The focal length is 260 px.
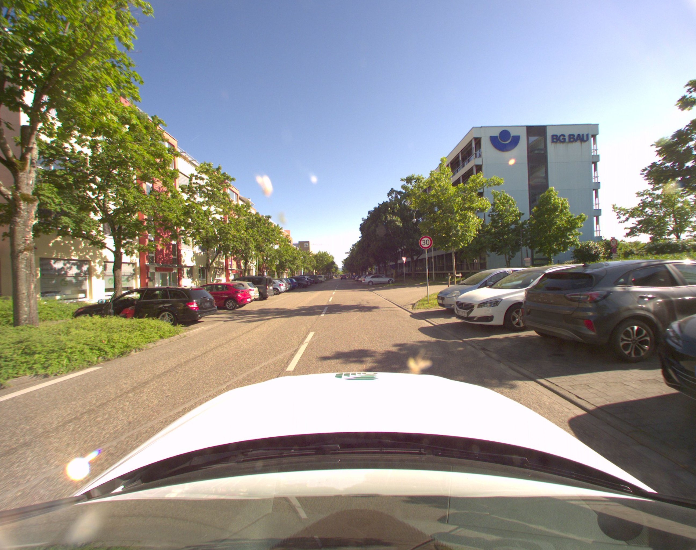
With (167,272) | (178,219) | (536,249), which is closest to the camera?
(178,219)

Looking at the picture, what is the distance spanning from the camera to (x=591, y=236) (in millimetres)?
34065

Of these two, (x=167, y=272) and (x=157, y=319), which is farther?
(x=167, y=272)

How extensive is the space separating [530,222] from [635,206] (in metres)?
9.37

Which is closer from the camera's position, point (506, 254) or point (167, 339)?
point (167, 339)

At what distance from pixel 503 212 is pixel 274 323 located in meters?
27.6

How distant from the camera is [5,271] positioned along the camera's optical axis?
1425 centimetres

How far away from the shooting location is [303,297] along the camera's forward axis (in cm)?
2003

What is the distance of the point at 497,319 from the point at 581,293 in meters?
2.29

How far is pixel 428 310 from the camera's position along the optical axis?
35.6ft

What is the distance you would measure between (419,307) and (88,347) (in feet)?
33.5

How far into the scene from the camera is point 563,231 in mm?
27241

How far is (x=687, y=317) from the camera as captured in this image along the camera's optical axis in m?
2.87

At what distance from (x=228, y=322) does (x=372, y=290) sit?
641 inches

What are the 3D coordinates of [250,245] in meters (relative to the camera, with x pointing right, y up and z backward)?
(-12.11, 3.24, -30.85)

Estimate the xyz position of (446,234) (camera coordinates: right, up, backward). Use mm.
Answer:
(4848, 2011, -13464)

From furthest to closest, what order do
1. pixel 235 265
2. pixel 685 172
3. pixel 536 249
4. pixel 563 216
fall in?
1. pixel 235 265
2. pixel 536 249
3. pixel 563 216
4. pixel 685 172

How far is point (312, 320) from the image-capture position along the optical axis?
30.2ft

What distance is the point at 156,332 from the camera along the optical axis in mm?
7078

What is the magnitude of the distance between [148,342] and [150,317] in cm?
100

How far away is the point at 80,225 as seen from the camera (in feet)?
43.2

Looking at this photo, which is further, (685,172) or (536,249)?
(536,249)

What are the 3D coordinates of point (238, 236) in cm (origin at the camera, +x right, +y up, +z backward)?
(-1170, 374, -2665)
